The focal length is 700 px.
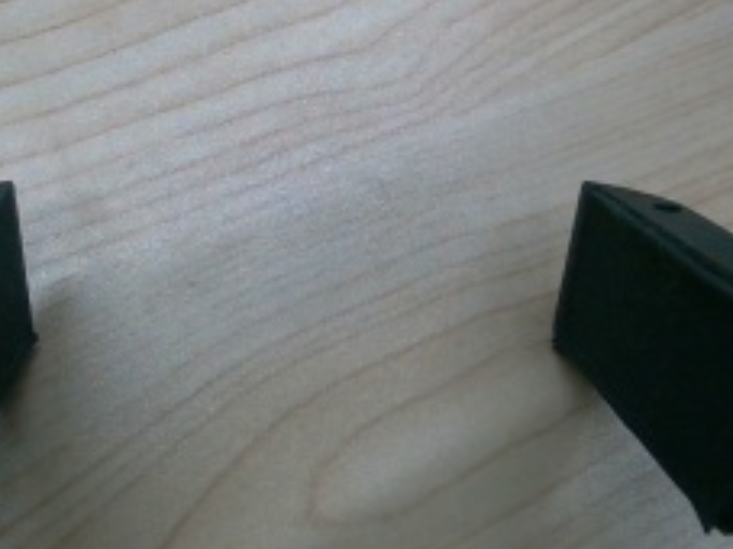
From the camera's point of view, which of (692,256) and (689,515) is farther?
(689,515)

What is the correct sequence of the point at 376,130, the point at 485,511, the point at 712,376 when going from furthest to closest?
the point at 376,130, the point at 485,511, the point at 712,376

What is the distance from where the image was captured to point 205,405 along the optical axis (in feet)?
0.323

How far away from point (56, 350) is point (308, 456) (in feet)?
0.130

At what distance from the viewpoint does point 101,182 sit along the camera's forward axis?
10.8 cm

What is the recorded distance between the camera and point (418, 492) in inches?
3.91

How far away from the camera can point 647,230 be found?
86 millimetres

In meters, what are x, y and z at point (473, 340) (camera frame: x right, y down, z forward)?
(0.015, 0.010, 0.109)

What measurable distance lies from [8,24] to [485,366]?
0.329 ft

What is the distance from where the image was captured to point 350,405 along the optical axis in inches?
4.02

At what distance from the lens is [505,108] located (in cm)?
12.7

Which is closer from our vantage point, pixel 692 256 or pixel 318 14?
pixel 692 256

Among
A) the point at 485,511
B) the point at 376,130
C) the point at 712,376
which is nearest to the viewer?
the point at 712,376

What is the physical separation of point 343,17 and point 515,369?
0.069 m

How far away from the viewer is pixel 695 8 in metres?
0.143

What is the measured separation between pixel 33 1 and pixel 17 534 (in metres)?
0.091

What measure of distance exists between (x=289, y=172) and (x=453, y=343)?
38 mm

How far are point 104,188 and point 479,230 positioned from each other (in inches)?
2.39

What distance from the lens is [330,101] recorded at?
0.121 meters

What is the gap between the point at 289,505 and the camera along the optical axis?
0.313ft

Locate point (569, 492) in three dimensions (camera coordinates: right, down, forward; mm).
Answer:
(27, 30, 103)

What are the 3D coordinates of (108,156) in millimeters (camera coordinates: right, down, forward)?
(-42, -19, 110)
